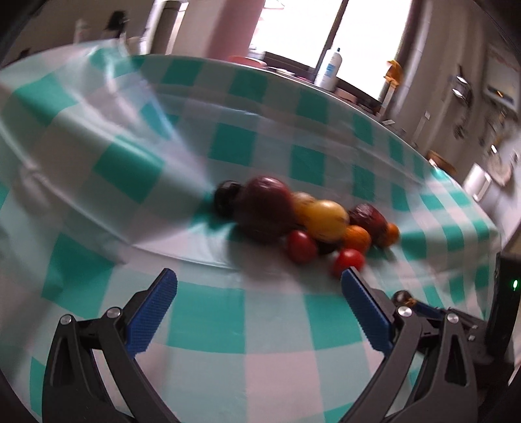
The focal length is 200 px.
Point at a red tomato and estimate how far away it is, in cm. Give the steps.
Position in the image: (301, 247)
Opposite edges: (289, 258), (310, 237)
Apparent size = sqrt((310 - 289)^2 + (258 - 237)^2) = 30 px
Physical size: about 3.0 cm
Distance = focal length * physical size / apparent size = 200 * 3.0 / 30 = 20.0 cm
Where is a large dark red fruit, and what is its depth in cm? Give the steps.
Position in the image: (264, 215)
Opposite edges: (247, 182), (282, 235)
Apparent size = sqrt((282 - 247)^2 + (235 - 182)^2) = 64 px
Physical size: about 6.1 cm
Distance = focal length * physical size / apparent size = 200 * 6.1 / 64 = 19.1 cm
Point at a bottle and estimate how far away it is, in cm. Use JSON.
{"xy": [326, 76], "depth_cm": 76.7}
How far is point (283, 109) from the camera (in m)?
0.29
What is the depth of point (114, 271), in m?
0.13
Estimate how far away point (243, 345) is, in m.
0.12
